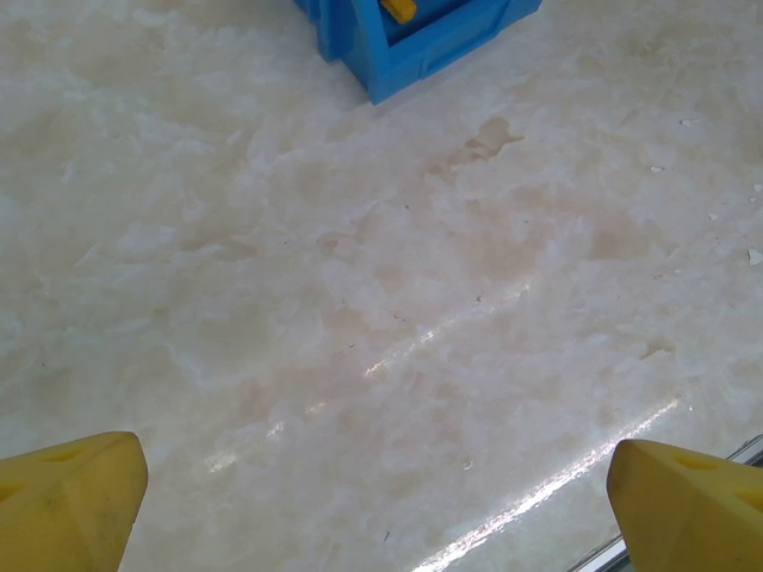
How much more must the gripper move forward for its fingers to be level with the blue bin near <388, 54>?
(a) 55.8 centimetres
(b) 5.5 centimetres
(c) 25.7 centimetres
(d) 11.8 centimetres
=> (c) 25.7 centimetres
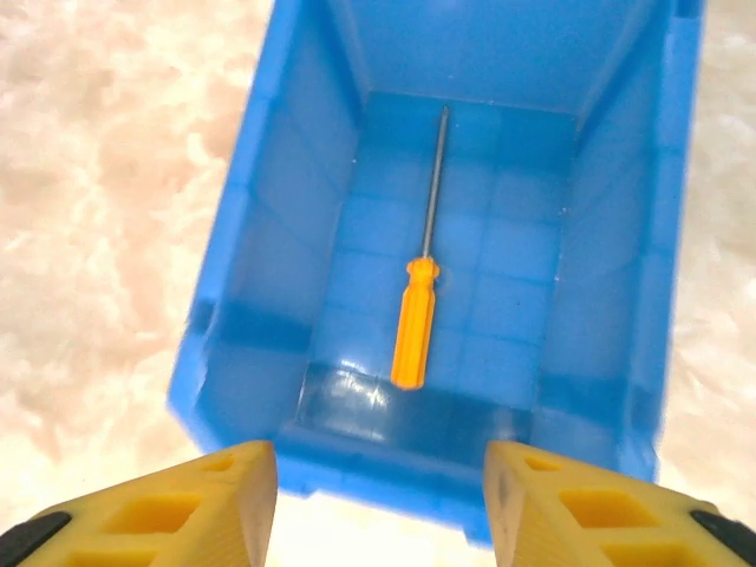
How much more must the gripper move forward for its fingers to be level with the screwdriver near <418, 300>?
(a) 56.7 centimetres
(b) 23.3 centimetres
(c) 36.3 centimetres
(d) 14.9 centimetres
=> (d) 14.9 centimetres
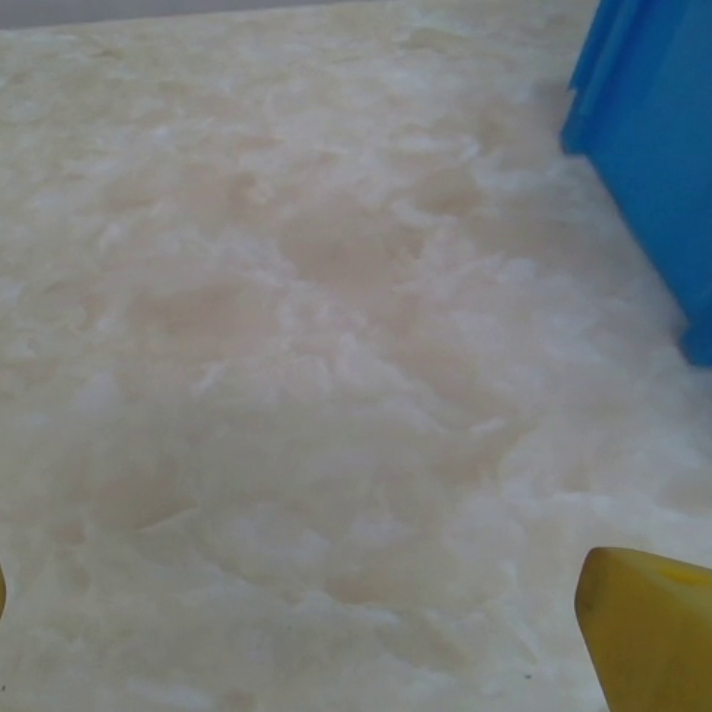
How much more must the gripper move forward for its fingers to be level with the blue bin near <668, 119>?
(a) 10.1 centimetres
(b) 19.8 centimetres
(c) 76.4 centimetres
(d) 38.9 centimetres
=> (b) 19.8 centimetres
